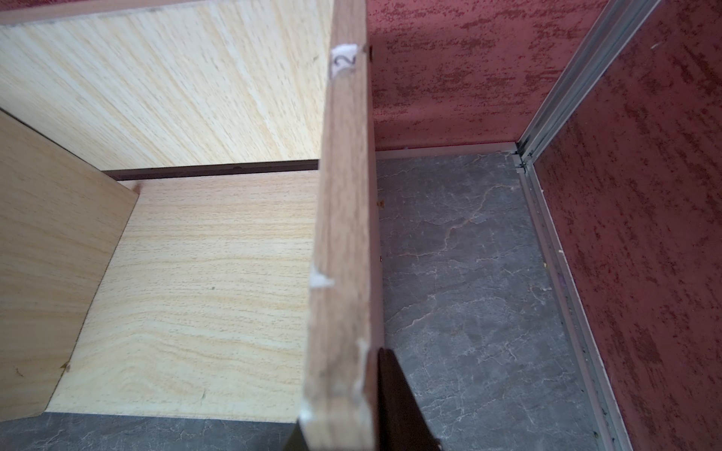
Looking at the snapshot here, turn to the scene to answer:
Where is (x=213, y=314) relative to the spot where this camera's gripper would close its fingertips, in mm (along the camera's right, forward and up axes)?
(-92, 65, -5)

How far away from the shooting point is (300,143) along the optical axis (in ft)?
0.508

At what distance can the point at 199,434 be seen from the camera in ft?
1.143

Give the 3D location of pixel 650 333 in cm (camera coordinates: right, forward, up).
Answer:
(36.1, 31.0, -13.1)

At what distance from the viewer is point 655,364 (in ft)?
1.007

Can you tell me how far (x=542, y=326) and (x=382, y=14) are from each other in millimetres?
457

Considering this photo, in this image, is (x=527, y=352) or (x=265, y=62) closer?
(x=265, y=62)

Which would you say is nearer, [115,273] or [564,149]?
[115,273]

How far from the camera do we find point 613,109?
344 mm

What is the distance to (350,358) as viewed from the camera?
0.154 ft

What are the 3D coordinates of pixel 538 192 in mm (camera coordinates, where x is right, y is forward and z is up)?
(342, 476, 48)

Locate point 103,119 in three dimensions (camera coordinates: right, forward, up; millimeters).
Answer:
(-141, 140, 52)

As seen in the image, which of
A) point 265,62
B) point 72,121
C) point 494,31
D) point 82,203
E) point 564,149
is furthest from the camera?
point 564,149

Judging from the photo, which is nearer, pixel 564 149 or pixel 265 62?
pixel 265 62

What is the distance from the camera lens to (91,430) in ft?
1.195

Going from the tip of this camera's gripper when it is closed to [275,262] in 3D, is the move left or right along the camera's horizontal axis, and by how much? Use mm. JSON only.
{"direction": "left", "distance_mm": 56}

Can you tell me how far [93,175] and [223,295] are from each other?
11.9cm

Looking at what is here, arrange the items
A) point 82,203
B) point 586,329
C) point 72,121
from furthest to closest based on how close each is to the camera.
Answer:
point 586,329 → point 82,203 → point 72,121

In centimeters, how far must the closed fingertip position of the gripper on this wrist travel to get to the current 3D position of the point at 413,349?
31.0

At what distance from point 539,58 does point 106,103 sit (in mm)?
499

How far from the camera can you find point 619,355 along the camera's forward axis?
0.353 meters

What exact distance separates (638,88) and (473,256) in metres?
0.279

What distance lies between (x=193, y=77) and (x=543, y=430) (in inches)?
19.11

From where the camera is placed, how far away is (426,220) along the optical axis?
0.446 m

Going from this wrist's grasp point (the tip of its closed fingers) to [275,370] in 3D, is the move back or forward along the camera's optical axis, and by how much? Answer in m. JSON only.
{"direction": "forward", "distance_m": 0.050}

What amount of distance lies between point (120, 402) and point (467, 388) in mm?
367

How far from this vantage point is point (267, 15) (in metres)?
0.097
